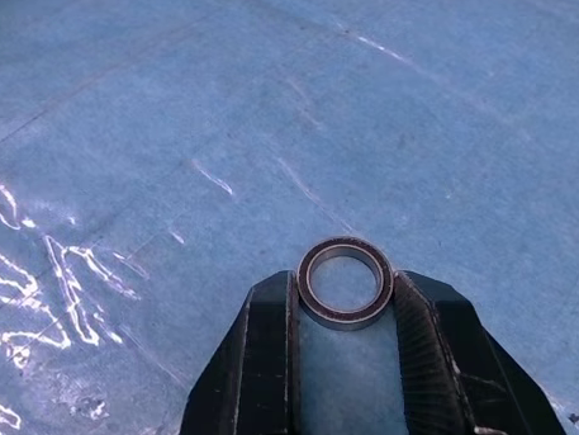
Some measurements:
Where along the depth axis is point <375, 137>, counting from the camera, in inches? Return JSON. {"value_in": 5.5}
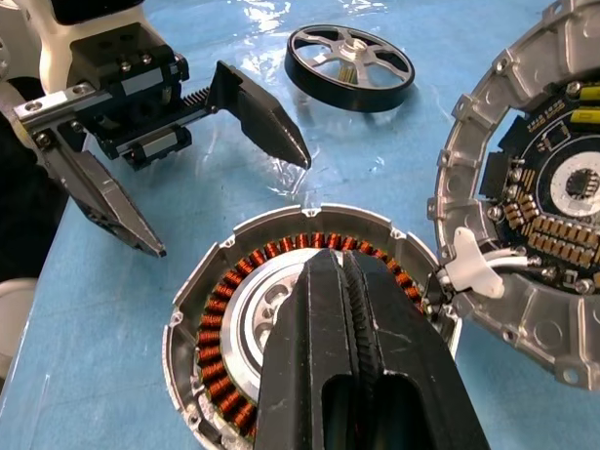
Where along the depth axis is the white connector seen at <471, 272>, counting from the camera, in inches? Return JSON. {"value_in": 4.5}
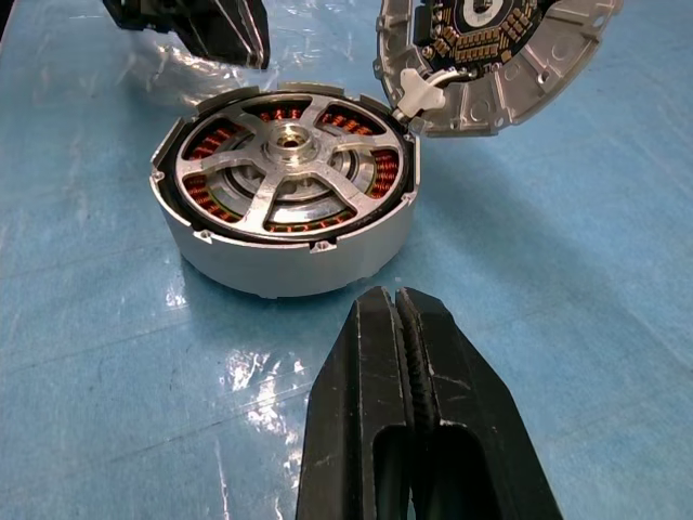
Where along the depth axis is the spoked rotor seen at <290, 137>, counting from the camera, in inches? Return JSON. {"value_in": 6.1}
